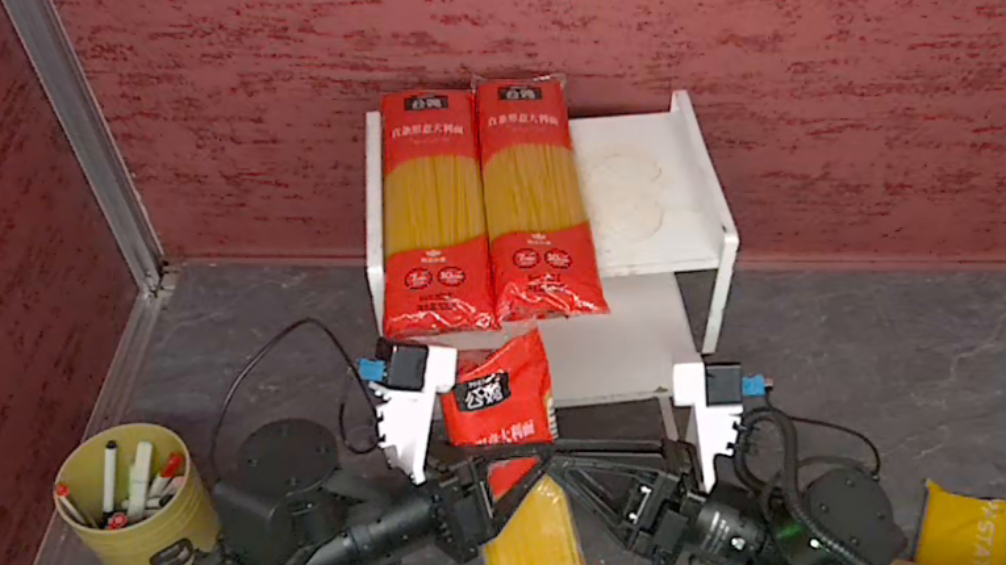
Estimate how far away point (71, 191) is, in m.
1.090
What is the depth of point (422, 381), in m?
0.621
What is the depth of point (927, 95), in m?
1.064
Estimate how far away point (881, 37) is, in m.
1.007
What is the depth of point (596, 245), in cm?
78.0
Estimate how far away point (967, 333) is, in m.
1.173
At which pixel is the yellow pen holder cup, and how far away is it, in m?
(111, 480), 0.897 m
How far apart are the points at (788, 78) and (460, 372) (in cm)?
60.1
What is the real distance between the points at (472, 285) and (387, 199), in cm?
13.0
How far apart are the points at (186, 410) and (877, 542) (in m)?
0.801
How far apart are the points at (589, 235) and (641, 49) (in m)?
0.333
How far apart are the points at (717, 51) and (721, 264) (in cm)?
34.7
